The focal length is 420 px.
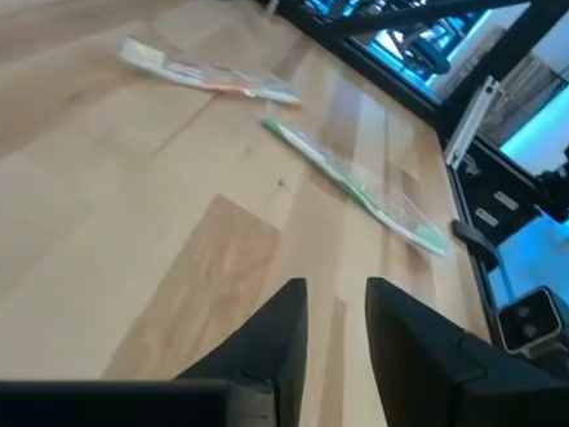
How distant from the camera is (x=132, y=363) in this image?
15.8cm

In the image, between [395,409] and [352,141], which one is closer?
[395,409]

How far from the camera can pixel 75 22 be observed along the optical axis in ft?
0.985

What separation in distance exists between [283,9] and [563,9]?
373 millimetres

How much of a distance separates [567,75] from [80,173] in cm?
463.2

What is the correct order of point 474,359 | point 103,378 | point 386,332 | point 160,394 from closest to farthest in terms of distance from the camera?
1. point 160,394
2. point 474,359
3. point 386,332
4. point 103,378

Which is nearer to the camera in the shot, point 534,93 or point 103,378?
point 103,378

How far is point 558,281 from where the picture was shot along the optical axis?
304.7cm

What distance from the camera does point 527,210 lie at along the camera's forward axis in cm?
68.1

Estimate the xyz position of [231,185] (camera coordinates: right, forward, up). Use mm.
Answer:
(-33, 268, 18)

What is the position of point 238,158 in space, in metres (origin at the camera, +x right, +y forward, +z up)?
(-0.032, 0.293, 0.038)

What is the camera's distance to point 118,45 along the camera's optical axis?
31.0cm

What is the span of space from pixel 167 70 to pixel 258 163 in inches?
4.03

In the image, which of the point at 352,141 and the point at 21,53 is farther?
the point at 352,141

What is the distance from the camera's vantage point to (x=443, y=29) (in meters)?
0.632

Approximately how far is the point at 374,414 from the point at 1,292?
169mm

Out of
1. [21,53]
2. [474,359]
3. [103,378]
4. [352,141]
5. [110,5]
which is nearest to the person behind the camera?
[474,359]

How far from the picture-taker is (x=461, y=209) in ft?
1.545

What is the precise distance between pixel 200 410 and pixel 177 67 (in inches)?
13.23

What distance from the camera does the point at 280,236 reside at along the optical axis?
25.9 centimetres

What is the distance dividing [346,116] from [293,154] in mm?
155

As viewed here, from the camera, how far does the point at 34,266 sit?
16.4 cm

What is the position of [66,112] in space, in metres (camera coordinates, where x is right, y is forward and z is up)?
(-0.118, 0.233, 0.055)
